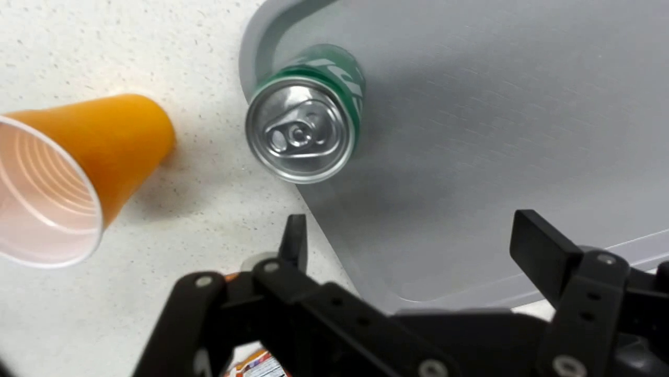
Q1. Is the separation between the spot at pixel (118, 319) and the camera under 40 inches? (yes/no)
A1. Yes.

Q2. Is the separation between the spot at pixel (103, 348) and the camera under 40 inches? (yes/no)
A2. Yes.

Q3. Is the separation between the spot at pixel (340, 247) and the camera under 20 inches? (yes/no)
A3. Yes.

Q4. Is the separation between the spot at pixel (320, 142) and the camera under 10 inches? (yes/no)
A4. Yes.

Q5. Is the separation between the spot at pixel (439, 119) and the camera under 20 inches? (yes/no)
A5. Yes.

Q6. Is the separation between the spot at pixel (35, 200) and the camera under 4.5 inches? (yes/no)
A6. No.

